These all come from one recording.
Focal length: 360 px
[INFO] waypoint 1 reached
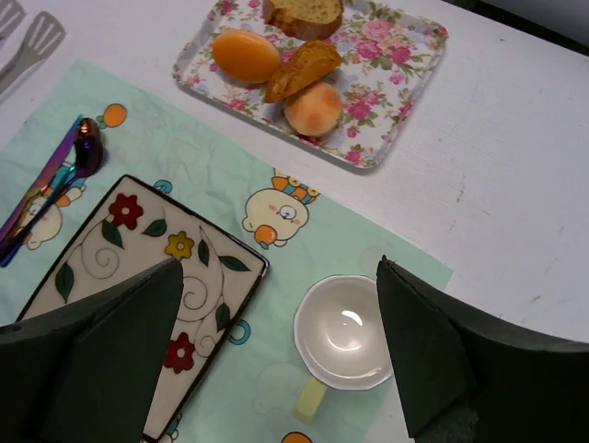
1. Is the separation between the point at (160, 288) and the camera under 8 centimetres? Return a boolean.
False
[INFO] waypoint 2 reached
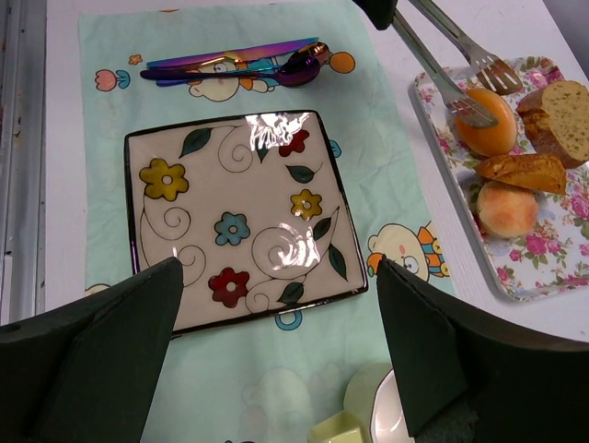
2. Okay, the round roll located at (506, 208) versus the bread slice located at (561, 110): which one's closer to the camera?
round roll
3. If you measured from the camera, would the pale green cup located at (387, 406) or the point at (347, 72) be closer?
pale green cup located at (387, 406)
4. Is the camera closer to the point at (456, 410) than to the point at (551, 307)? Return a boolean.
True
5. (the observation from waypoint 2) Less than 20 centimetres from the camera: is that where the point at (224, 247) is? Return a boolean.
False
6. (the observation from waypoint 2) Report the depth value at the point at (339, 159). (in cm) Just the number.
40.7
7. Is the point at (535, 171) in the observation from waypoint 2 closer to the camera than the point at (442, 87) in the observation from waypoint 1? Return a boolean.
True
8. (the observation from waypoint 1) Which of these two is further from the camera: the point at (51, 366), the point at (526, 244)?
point at (526, 244)
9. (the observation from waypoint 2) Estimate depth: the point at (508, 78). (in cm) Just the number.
39.2
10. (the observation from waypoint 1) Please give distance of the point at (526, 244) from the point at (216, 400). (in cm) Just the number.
35.6
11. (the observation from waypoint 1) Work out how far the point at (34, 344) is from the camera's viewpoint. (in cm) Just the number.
6.4
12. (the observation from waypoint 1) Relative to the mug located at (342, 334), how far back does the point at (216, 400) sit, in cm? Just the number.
7.7
